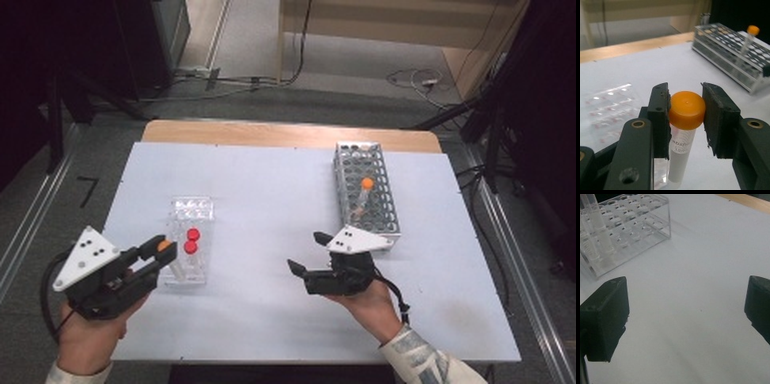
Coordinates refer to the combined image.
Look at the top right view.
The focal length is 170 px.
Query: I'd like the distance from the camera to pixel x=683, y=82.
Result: 0.427 metres.
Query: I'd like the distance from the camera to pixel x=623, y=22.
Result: 2.293 metres.
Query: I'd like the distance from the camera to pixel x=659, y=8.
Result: 1.593 metres.
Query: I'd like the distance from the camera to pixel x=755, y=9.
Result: 1.199 metres.
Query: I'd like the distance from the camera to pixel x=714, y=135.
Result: 0.086 metres.
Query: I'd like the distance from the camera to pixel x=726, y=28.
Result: 0.526 metres.
